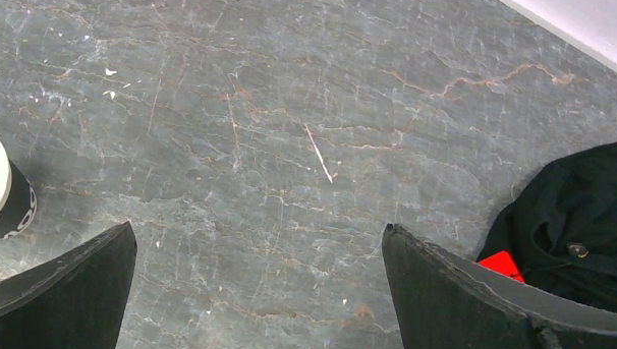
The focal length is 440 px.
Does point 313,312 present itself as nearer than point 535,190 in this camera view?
Yes

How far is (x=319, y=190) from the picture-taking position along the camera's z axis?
46.1 cm

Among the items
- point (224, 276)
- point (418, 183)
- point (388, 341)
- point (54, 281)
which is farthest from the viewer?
point (418, 183)

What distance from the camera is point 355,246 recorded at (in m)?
0.456

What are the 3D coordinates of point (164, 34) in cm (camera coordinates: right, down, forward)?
(-15.4, -15.0, 45.9)

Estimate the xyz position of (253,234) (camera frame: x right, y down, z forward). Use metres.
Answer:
(-0.055, 0.059, 0.431)

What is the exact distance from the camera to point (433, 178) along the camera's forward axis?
50.1 centimetres

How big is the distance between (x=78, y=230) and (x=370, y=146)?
309 mm

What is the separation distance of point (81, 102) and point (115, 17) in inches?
4.00

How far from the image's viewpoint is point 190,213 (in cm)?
42.0

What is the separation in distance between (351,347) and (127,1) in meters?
0.427

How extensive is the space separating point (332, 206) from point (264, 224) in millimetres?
75

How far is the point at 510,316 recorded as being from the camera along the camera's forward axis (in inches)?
3.04

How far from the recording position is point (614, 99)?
60.1 centimetres

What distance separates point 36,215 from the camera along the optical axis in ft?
1.249

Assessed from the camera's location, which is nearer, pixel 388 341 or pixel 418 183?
pixel 388 341

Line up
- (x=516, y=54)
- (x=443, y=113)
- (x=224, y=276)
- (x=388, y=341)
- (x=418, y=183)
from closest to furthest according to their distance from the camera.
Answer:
(x=224, y=276) → (x=388, y=341) → (x=418, y=183) → (x=443, y=113) → (x=516, y=54)

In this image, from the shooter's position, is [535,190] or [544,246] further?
[535,190]

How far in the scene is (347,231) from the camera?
45.8 cm

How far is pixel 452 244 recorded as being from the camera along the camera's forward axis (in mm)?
486

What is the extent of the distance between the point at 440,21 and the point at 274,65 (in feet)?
0.730

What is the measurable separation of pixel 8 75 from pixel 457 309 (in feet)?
1.528

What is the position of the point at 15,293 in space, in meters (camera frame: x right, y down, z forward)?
(-0.058, 0.024, 0.080)
